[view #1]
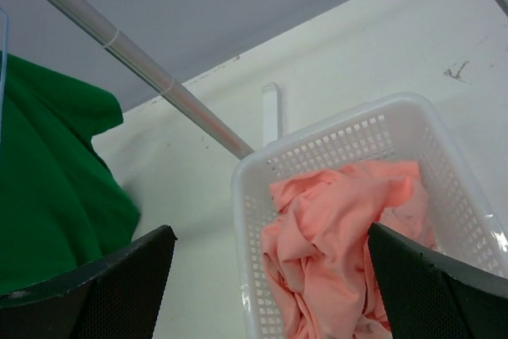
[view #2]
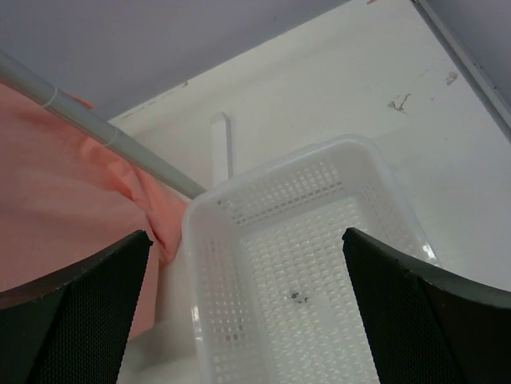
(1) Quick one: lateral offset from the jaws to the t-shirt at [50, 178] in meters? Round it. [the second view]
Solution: 0.26 meters to the left
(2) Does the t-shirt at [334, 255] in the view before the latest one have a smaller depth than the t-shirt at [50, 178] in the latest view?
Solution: Yep
